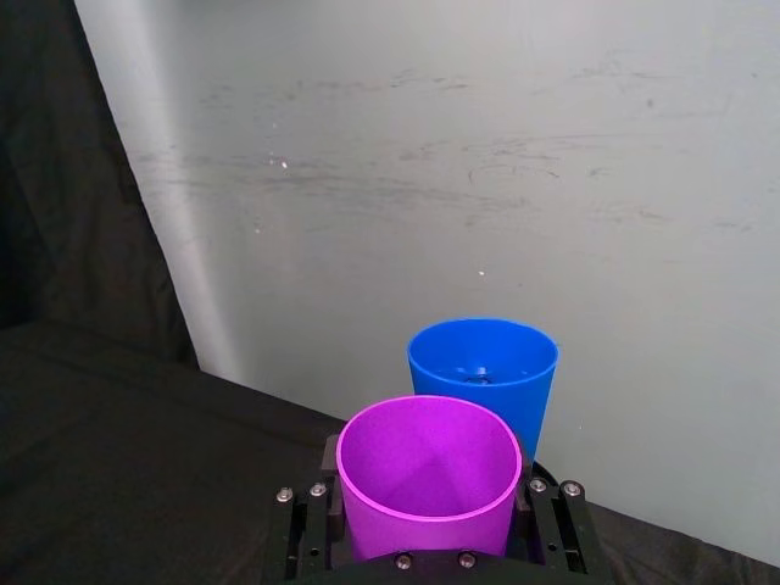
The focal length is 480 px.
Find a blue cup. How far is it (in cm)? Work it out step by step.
Pixel: (489, 362)
Opposite edges: (423, 329), (546, 401)
Apparent size = sqrt((546 - 423)**2 + (401 - 329)**2) = 143 px
Actual size ~ 6.2 cm
Depth = focal length * actual size / apparent size = 480 * 6.2 / 143 = 20.8 cm
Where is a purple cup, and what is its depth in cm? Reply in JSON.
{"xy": [429, 463], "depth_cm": 16.0}
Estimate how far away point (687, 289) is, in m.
0.52
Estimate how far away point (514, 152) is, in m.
0.56
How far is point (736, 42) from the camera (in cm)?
42.5
